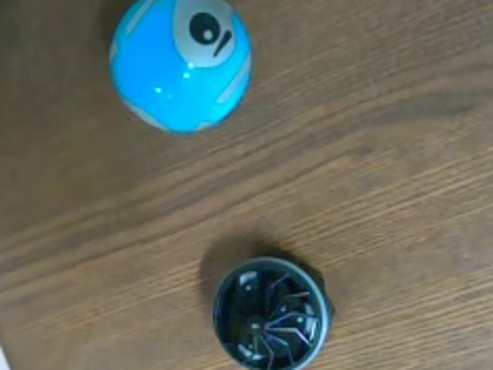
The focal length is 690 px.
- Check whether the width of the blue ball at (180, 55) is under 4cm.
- Nope
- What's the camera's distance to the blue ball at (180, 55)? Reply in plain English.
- Estimated at 26.6cm.
